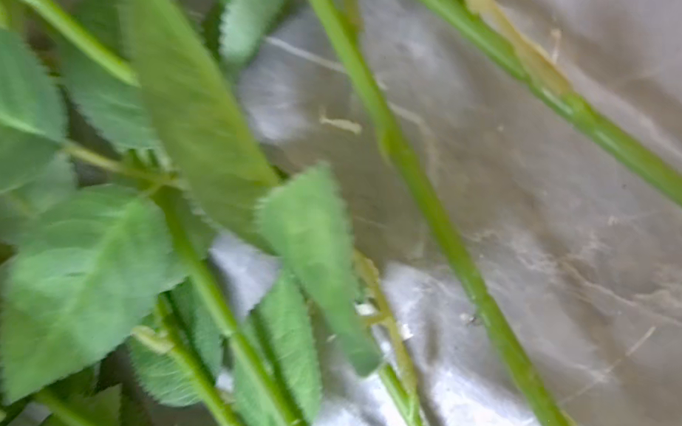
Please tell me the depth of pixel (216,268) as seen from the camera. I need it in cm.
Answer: It's about 16.2 centimeters away.
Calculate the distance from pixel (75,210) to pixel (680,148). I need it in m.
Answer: I get 0.137 meters.
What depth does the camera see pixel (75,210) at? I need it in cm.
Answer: It's 12.5 centimeters away.
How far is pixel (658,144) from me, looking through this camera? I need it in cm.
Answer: Looks like 10.2 centimeters.
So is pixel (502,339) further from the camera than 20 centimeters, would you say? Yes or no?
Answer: No
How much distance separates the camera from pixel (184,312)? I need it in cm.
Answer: The camera is 15.9 centimeters from pixel (184,312).
